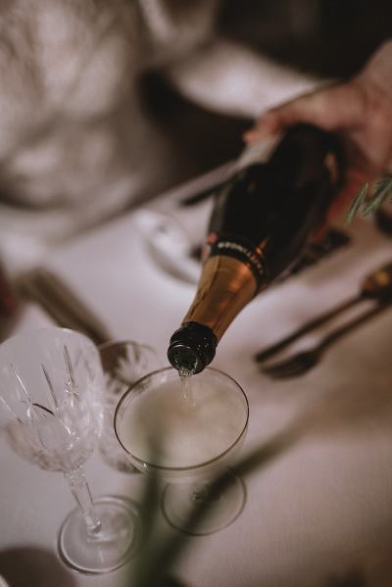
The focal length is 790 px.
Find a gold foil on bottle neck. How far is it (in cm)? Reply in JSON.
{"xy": [221, 293], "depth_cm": 55.9}
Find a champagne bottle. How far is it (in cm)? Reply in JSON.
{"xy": [258, 233], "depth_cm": 63.3}
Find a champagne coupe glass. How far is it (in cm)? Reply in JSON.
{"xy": [187, 442], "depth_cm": 52.3}
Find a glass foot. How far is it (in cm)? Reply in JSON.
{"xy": [203, 506], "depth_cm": 56.0}
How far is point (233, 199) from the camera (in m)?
0.66
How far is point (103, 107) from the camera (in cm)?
89.9
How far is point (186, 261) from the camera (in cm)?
72.4
